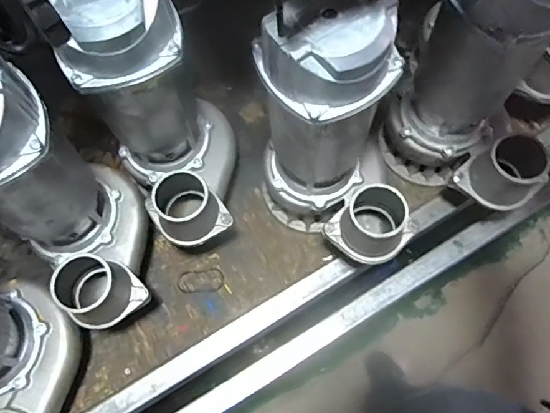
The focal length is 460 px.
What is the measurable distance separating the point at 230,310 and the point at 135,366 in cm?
15.9

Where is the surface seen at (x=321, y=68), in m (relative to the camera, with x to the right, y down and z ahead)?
(0.040, -0.119, 0.399)

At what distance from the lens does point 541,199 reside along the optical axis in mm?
779

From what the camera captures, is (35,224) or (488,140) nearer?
(35,224)

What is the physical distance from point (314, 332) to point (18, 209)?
43.8 cm

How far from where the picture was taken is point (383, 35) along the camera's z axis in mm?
410

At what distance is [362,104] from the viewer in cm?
44.8

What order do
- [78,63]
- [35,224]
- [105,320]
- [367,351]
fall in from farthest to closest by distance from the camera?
[367,351], [105,320], [35,224], [78,63]

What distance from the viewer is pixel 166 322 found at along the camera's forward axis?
686mm

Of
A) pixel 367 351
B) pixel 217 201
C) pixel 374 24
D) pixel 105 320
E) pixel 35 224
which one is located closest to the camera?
pixel 374 24

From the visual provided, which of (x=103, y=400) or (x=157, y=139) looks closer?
(x=157, y=139)

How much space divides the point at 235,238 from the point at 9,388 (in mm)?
360

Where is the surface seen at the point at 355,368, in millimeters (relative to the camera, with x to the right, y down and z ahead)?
(240, 480, 1376)

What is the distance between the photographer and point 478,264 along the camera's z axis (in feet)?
4.934

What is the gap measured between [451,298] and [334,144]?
3.775 feet

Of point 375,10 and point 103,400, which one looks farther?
point 103,400

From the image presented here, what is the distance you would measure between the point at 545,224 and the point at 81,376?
1529mm

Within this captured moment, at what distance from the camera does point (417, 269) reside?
2.327 ft

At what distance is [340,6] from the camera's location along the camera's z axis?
0.410 meters

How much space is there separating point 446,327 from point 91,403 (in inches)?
45.94

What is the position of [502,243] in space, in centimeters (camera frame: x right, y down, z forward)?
(74.6, 12.2, 153.0)

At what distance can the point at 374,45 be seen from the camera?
0.406m

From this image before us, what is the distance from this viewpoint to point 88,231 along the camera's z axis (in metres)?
0.623
